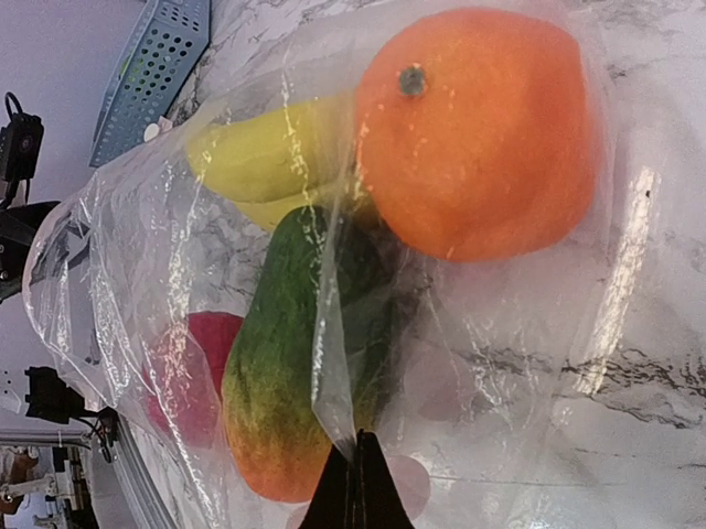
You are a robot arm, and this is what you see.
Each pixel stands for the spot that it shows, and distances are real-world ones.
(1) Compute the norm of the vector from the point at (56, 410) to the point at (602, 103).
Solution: 73.0 cm
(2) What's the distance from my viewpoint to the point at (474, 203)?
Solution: 8.2 cm
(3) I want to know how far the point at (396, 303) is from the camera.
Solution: 13.7 cm
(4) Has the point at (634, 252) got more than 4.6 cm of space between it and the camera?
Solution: yes
